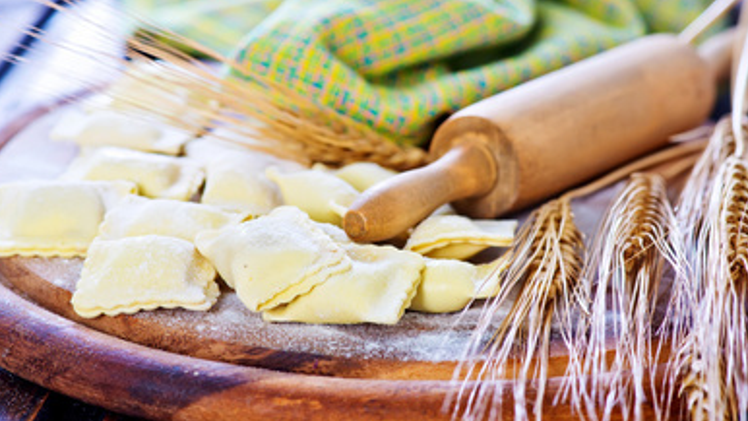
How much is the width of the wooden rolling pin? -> 44 mm.
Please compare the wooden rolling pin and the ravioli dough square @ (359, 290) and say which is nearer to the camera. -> The ravioli dough square.
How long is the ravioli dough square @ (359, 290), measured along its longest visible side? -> 57 mm.
